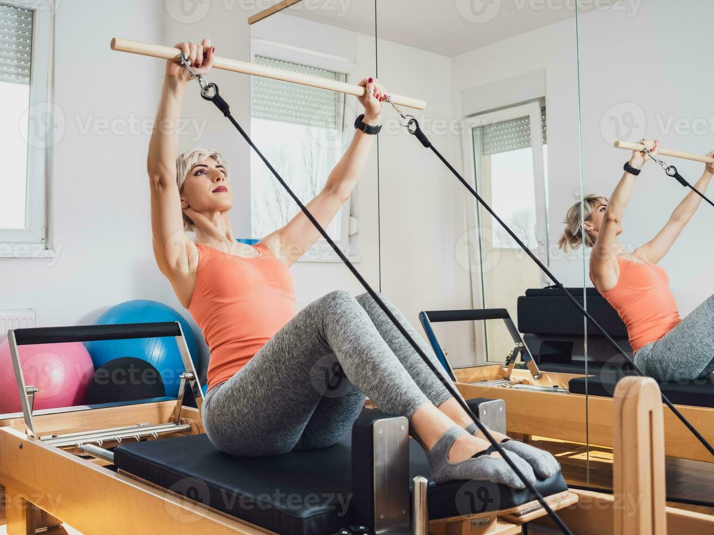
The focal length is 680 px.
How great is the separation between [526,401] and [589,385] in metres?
0.23

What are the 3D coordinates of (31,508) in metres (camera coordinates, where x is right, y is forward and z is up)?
(-1.00, 2.10, -0.74)

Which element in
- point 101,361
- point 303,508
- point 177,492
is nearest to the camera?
point 303,508

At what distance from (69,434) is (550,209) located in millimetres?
1769

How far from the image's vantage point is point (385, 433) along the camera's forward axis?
118 centimetres

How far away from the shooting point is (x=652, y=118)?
6.45 feet

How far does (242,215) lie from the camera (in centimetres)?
389

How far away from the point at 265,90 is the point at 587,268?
7.53 ft

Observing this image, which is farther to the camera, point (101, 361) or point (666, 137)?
point (101, 361)

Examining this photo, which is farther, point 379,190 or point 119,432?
point 379,190

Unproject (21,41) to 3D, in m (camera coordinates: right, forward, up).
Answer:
(-1.85, 3.78, 1.25)

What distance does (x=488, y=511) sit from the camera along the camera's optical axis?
1121 millimetres

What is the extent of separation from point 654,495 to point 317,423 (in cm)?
82

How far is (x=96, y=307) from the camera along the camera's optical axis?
3.88 m

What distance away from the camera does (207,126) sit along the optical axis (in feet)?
13.6

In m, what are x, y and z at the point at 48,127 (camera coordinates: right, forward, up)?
(-1.71, 3.80, 0.78)

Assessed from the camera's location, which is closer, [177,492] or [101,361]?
[177,492]

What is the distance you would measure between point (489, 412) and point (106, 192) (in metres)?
3.20

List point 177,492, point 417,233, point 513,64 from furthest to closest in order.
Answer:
point 417,233, point 513,64, point 177,492

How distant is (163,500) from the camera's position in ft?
4.74

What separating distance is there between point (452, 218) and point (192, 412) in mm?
1210

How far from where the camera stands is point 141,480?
1.63 m

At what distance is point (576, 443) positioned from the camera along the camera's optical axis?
2.19 m
